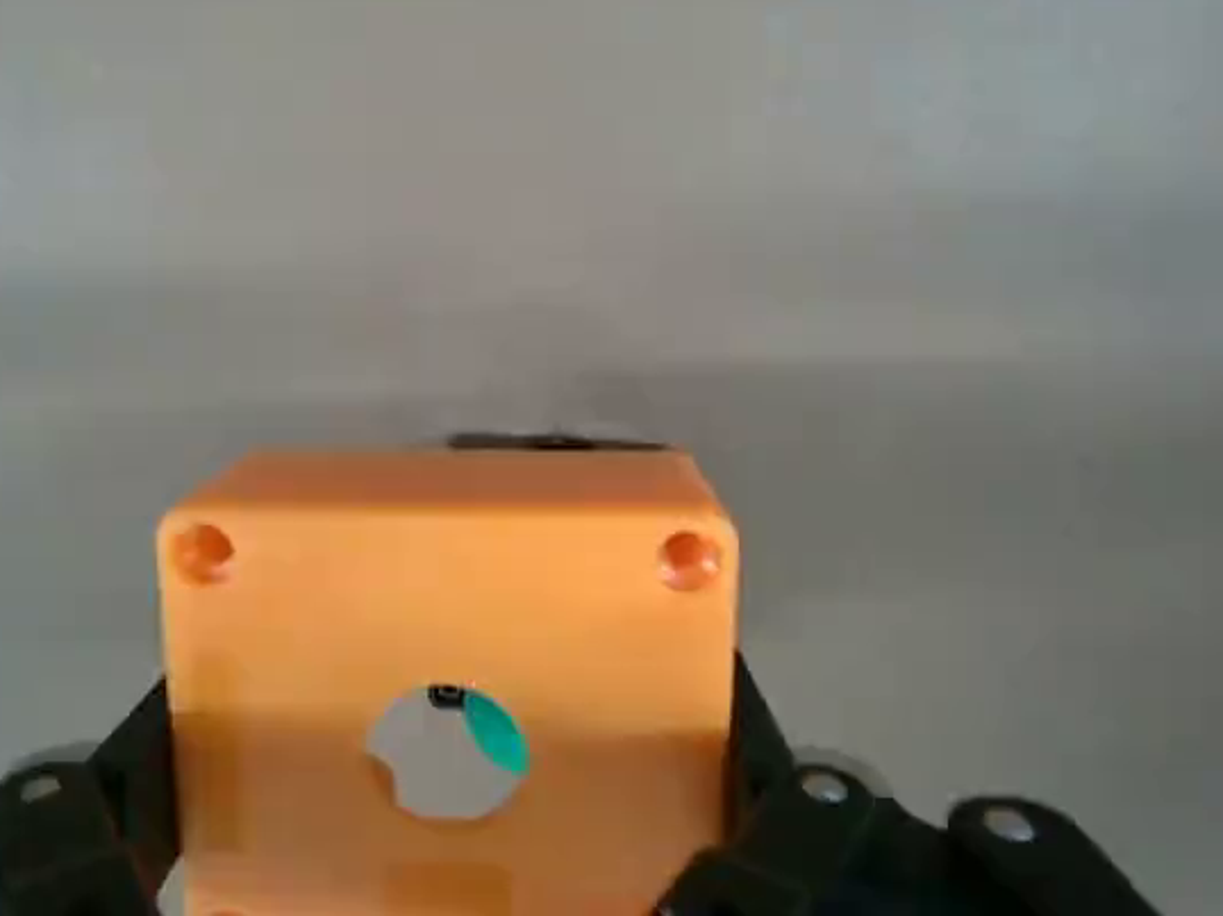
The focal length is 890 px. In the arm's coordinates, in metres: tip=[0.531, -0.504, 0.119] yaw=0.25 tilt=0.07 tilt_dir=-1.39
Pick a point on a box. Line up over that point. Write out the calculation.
Box: pixel (442, 610)
Where the gripper would land: (468, 669)
Gap right in the picture ≈ -0.001 m
Gap up in the picture ≈ 0.029 m
Picture right, in the arm's axes = (cos(yaw), sin(yaw)) = (cos(0.25), sin(0.25)) = (0.969, 0.247)
Picture up, in the arm's axes = (-sin(yaw), cos(yaw)) = (-0.247, 0.969)
Move = gap right × picture right + gap up × picture up = -0.001 × (0.969, 0.247) + 0.029 × (-0.247, 0.969) = (-0.008, 0.028) m
New position = tip + move = (0.531, -0.504) + (-0.008, 0.028) = (0.523, -0.476) m
Distance to move = √((-0.008)² + 0.028²) = 0.029 m
Already lined up (within 0.02 m)? 0.029 ≥ 0.02, so no
